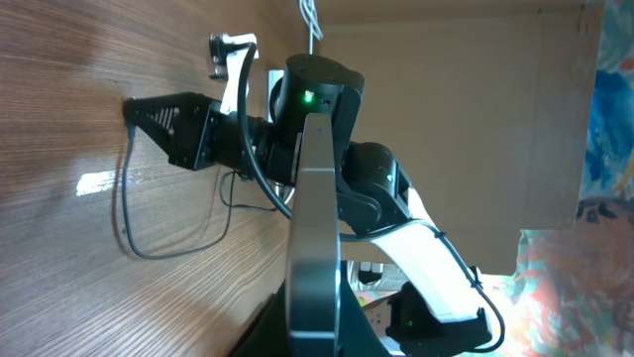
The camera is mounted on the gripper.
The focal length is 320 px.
Q1. From pixel <218, 92>, how far is pixel <407, 206>? Give it in m. Roughly is fine. Number only.
A1. 0.34

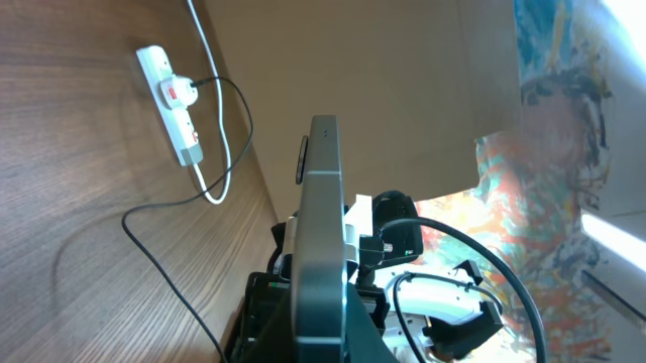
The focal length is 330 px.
Q2. From pixel <287, 165>, how far is pixel <470, 123>? Give it in m. Roughly is fine. Number only.
A2. 0.55

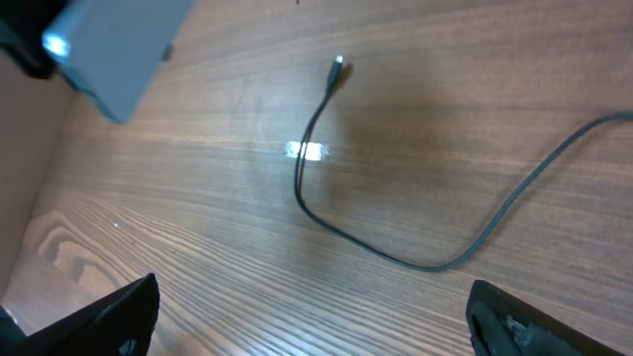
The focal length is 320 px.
Q3. From pixel <241, 162>, how far is pixel <220, 330>? Give it in m. Roughly is fine. Number only.
A3. 0.20

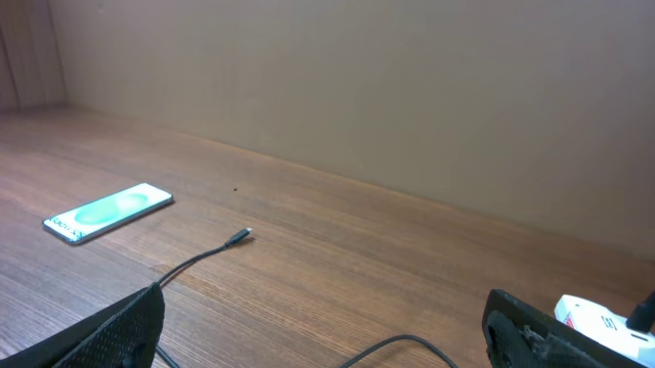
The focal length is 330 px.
Q4. From pixel <333, 169>, how far is pixel <200, 113>? Give it in m. Roughly is fine. Number only.
A4. 0.34

